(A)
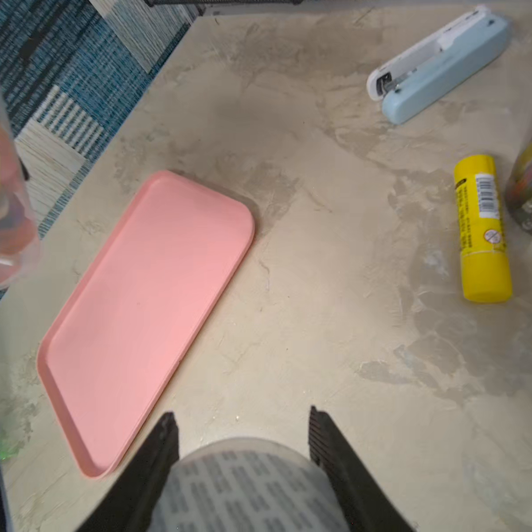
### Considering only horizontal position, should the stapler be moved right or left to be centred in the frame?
left

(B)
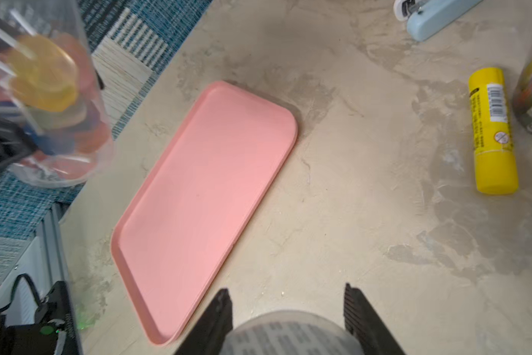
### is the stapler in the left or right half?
right

